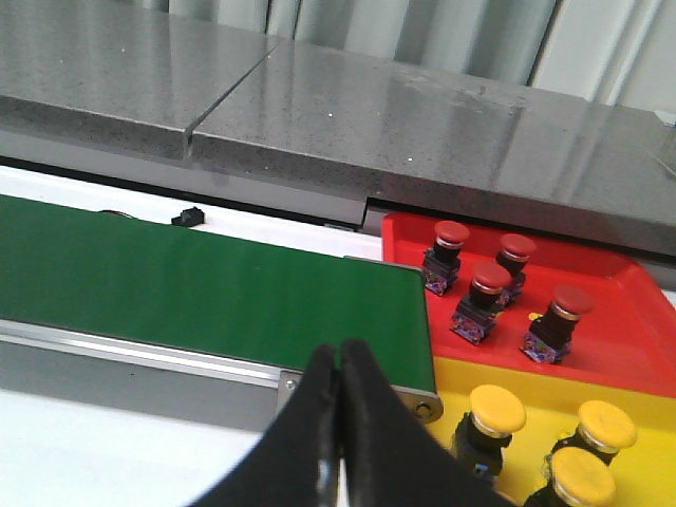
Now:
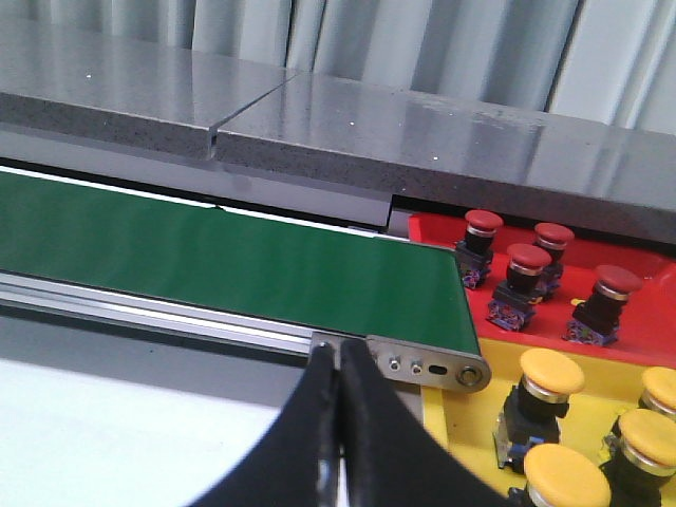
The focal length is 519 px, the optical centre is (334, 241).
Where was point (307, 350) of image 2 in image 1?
[277, 386]
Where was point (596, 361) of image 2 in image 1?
[545, 379]
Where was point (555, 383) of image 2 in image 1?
[498, 423]
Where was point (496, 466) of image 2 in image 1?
hidden
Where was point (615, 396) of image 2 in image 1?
[562, 410]
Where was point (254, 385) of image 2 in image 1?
[228, 407]
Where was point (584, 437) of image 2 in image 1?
[528, 453]
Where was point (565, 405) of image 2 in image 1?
[508, 438]
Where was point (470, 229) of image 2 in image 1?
[439, 241]
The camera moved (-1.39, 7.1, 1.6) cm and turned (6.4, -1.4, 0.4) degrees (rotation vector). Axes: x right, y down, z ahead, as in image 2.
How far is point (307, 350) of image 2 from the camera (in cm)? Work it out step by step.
Same point in image 1: (277, 386)
Lens distortion: small
Corrected for the turn = (277, 386) rotated by (-6.4, 1.4, -0.4) degrees = (289, 451)
Shift in y = 451 - 350 = 101 px
Pixels from centre = 451 - 241 = 210 px
Depth = (focal length * move down - pixels from centre * move ahead) / shift = (519 * 7.1 - 210 * 1.6) / 101 = (3684.9 - 336) / 101 = 3348.9 / 101 = 33.2 cm
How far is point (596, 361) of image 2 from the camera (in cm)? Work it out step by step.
Same point in image 1: (545, 379)
Lens distortion: small
Corrected for the turn = (545, 379) rotated by (-6.4, 1.4, -0.4) degrees = (569, 443)
Shift in y = 443 - 361 = 82 px
Pixels from centre = 443 - 241 = 202 px
Depth = (focal length * move down - pixels from centre * move ahead) / shift = (519 * 7.1 - 202 * 1.6) / 82 = (3684.9 - 323.2) / 82 = 3361.7 / 82 = 41.0 cm
